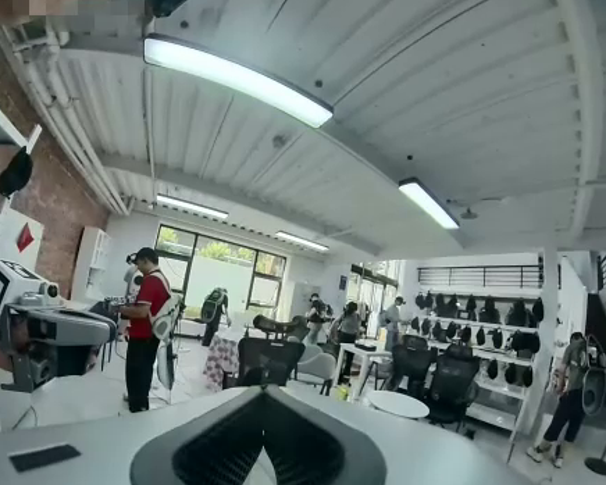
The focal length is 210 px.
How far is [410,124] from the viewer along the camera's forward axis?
170.7 cm

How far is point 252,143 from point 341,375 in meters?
3.75

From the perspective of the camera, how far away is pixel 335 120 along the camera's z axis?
1832mm

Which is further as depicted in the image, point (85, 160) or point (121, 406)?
point (85, 160)

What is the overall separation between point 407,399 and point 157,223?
5110 mm

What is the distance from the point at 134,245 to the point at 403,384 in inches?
210.76

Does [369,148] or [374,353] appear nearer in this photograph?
[369,148]

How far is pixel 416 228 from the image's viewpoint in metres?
3.56

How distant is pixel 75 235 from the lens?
2.17 meters

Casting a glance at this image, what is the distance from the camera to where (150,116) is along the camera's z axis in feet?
5.43

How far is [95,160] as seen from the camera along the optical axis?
171.2 centimetres

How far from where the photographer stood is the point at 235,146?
7.519 feet

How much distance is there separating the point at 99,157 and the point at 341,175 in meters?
3.36

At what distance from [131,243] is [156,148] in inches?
100.58

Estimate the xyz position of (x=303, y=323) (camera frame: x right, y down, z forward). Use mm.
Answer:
(40, 1377, 3458)

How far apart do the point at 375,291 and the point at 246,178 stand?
395.2cm

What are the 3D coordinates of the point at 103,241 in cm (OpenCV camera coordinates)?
(-347.3, -18.4, 275.3)

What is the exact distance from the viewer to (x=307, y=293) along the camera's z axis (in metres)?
4.67

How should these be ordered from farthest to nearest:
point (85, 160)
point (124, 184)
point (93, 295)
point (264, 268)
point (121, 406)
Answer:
point (264, 268) > point (124, 184) > point (93, 295) > point (85, 160) > point (121, 406)

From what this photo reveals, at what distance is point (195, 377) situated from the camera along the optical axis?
221.3cm

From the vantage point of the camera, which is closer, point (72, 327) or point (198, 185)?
point (72, 327)

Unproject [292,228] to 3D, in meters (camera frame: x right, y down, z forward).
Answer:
(-0.213, -0.295, 4.465)

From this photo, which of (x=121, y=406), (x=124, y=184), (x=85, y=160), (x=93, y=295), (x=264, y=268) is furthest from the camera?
(x=264, y=268)
